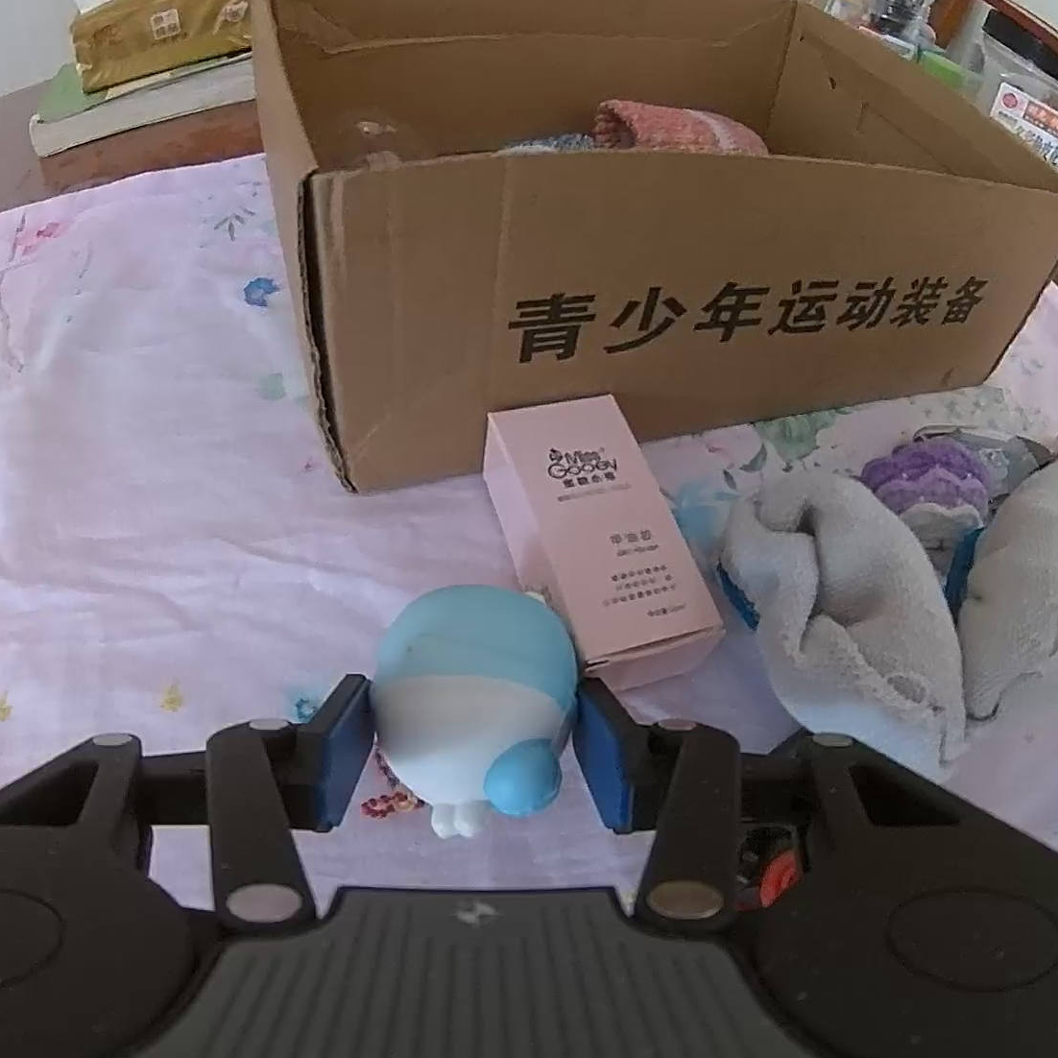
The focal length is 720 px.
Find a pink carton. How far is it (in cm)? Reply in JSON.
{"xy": [599, 539], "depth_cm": 17.4}
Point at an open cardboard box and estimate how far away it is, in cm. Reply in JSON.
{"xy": [675, 260], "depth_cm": 16.8}
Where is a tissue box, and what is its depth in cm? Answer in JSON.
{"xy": [157, 32], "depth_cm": 36.0}
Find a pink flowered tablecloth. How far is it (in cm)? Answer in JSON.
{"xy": [2, 502], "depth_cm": 20.5}
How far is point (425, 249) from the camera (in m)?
0.15
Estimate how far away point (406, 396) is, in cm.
18.6
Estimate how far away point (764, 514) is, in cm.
16.0
